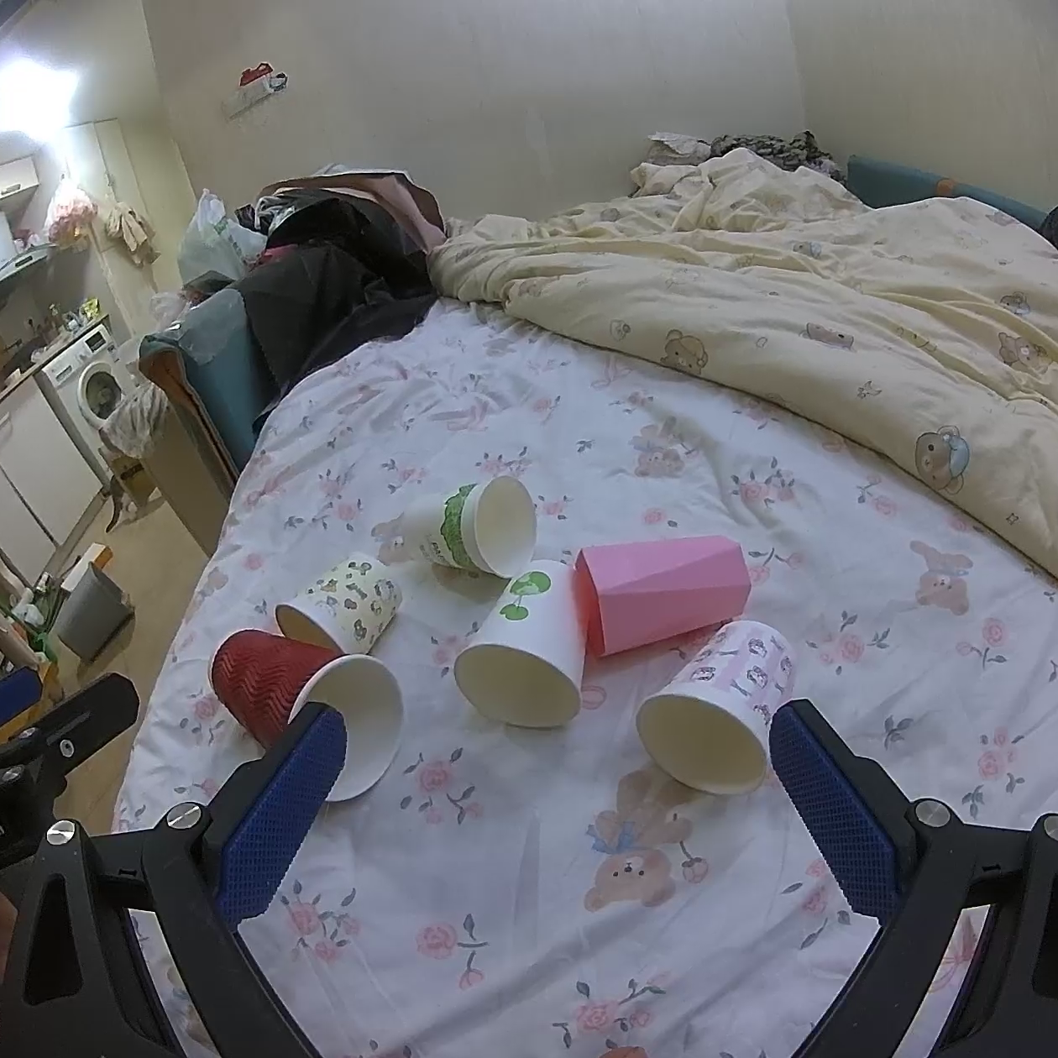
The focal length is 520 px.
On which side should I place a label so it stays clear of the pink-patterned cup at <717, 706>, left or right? Left
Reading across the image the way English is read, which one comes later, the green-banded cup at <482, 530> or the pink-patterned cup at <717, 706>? The pink-patterned cup
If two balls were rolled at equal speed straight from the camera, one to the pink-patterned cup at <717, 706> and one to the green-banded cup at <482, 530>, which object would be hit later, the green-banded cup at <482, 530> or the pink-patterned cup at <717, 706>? The green-banded cup
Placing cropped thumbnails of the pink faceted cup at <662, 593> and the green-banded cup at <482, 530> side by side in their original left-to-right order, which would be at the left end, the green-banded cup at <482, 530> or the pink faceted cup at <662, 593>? The green-banded cup
